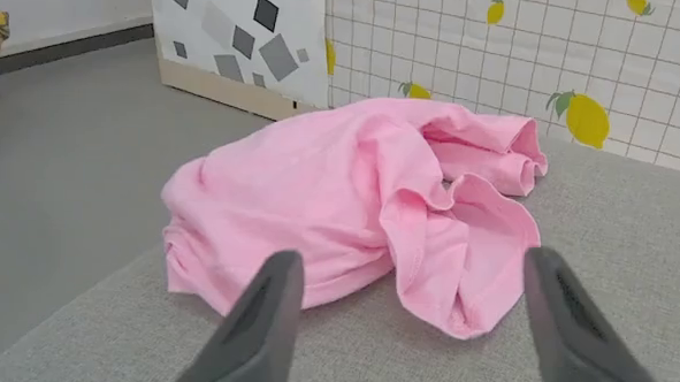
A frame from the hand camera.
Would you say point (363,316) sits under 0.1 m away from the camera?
no
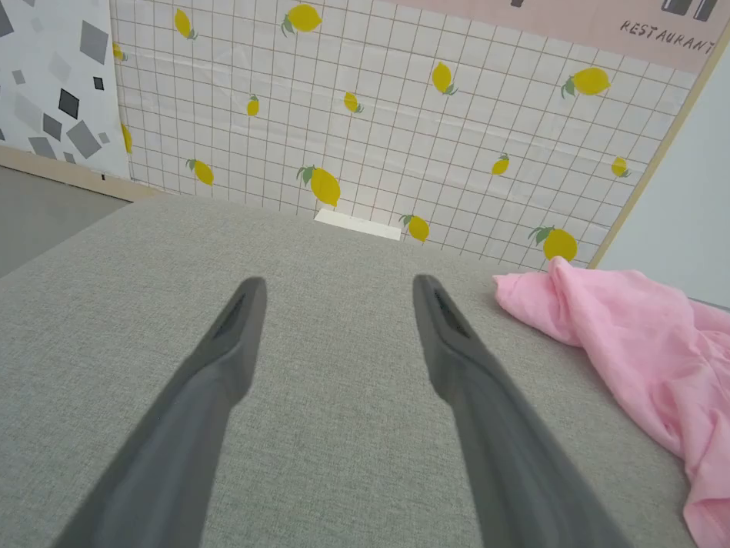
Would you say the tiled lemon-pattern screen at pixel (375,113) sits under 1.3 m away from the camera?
yes
